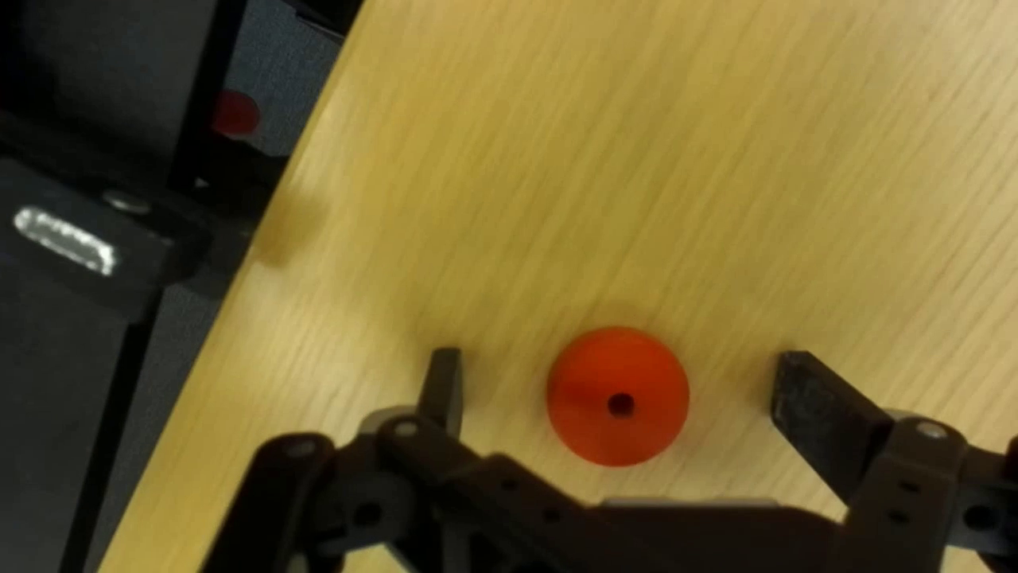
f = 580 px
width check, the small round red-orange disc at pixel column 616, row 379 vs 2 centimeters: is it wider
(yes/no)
yes
